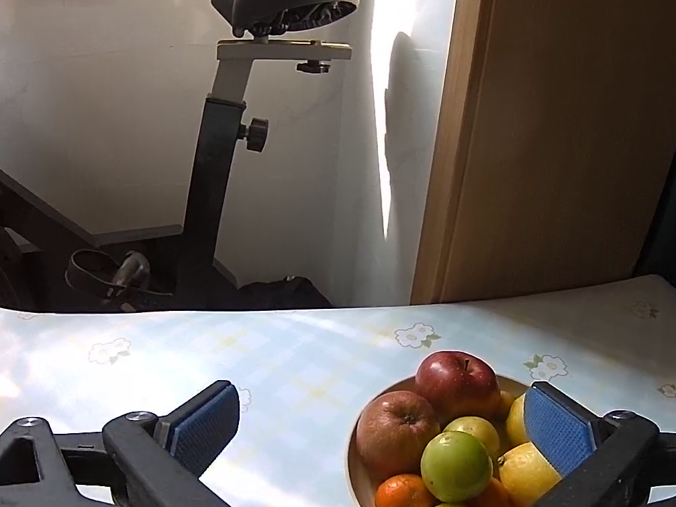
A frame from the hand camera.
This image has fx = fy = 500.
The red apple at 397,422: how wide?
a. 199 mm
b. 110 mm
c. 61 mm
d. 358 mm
c. 61 mm
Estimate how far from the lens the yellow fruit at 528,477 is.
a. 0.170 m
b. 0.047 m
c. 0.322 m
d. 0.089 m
c. 0.322 m
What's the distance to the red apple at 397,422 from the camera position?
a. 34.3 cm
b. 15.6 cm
a. 34.3 cm
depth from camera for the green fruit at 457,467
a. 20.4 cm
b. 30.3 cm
b. 30.3 cm
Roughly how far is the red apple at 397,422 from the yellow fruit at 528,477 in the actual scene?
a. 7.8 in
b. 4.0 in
b. 4.0 in
